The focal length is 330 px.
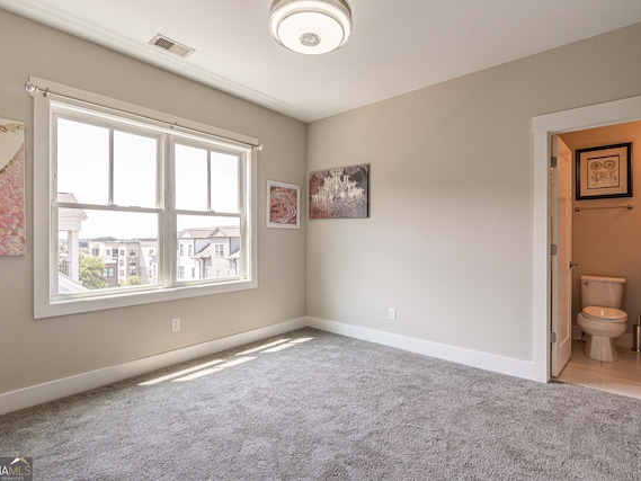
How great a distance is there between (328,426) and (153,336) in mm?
1837

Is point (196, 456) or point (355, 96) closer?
point (196, 456)

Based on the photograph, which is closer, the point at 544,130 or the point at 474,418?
the point at 474,418

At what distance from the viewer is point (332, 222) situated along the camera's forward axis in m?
4.27

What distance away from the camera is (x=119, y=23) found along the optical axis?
2436mm

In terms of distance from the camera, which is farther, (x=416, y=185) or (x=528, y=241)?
(x=416, y=185)

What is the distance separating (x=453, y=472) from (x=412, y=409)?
630 mm

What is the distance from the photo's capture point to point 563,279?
3.10 metres

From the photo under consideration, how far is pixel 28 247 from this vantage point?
2.37 metres

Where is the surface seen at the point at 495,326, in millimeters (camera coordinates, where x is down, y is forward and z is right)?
(779, 3046, 1591)

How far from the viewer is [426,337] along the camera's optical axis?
3.46 meters

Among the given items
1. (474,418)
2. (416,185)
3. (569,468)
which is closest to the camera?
(569,468)

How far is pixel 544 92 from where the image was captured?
279cm

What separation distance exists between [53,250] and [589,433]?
383cm

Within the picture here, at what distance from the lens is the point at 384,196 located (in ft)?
12.4

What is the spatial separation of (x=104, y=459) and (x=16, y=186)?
187cm

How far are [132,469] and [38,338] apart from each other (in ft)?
4.43

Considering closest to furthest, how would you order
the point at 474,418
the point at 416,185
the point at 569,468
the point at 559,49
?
the point at 569,468 → the point at 474,418 → the point at 559,49 → the point at 416,185

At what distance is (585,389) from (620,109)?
214 cm

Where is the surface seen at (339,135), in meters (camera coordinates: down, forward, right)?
(-1.31, 4.18, 0.24)

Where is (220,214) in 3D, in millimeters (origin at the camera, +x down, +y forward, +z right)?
(-281, 3625, -1085)

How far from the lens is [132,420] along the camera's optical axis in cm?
218

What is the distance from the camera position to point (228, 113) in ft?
11.9
